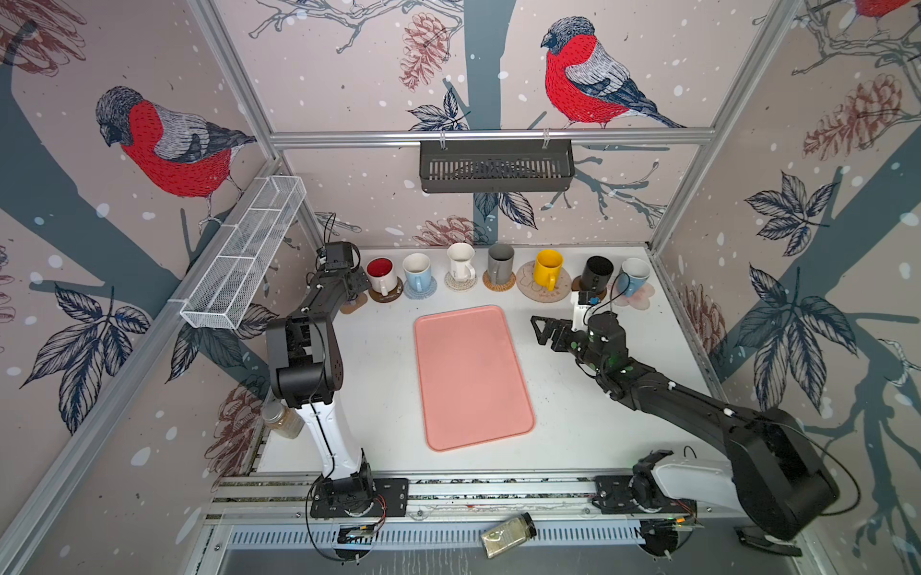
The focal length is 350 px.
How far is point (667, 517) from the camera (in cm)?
72.9
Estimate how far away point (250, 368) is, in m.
0.881
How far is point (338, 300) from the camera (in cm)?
68.6
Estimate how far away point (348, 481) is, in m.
0.643
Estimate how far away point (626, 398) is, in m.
0.626
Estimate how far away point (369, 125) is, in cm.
95.2
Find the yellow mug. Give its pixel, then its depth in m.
(548, 269), 1.058 m
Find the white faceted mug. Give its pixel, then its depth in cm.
(460, 255), 109.2 cm
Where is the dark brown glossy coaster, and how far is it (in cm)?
(394, 295), 109.4 cm
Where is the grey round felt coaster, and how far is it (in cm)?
(420, 295), 109.8 cm
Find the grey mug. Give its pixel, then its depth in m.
(501, 257), 1.057 m
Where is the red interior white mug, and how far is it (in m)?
(382, 279), 1.043 m
